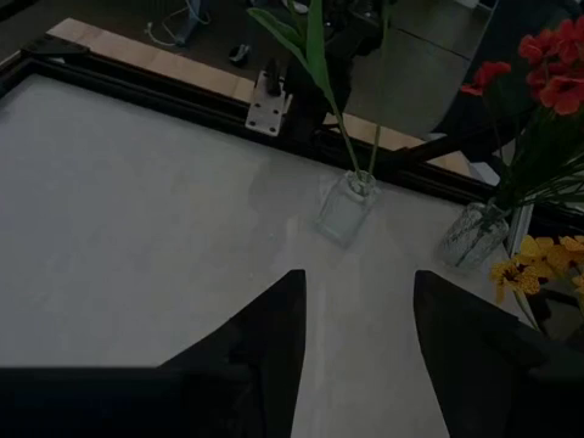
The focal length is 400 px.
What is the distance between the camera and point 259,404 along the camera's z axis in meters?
0.06

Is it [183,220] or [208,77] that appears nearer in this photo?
[183,220]

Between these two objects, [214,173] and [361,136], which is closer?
[214,173]

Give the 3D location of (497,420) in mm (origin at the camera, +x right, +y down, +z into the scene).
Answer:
(34, 33, 62)

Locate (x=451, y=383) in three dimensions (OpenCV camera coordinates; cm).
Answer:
(3.4, 3.5, 7.9)

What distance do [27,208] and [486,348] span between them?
45.5 cm

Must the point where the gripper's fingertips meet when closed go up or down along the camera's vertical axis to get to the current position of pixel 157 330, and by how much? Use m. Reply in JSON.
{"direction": "down", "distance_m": 0.080}

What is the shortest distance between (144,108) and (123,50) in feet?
0.51

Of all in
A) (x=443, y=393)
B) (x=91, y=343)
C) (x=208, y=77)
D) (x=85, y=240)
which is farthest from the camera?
(x=208, y=77)

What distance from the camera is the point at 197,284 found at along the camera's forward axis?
16.12 inches

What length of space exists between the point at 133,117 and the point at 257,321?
0.55 metres

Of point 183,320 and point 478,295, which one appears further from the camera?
point 478,295

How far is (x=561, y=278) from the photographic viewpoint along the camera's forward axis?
259 millimetres

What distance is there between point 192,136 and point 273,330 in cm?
53.1

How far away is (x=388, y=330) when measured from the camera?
0.44 metres

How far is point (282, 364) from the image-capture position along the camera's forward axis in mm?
74

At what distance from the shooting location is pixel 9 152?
17.78 inches

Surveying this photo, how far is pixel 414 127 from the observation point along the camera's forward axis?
258.6cm

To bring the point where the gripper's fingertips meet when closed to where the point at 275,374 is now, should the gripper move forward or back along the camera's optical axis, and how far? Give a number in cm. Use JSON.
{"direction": "back", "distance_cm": 3.9}

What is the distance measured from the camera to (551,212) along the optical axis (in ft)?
2.22

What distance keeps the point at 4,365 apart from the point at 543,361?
0.37 m

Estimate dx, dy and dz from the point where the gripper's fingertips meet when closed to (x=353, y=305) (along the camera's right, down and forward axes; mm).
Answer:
(51, 80, 339)

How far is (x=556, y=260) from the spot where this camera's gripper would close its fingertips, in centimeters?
22.6

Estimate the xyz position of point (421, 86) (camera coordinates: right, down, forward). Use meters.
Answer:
(1.069, -1.089, 3.161)

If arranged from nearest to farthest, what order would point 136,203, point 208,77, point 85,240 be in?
point 85,240 → point 136,203 → point 208,77

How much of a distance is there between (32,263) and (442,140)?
52.9 centimetres

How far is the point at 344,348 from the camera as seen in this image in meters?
0.41
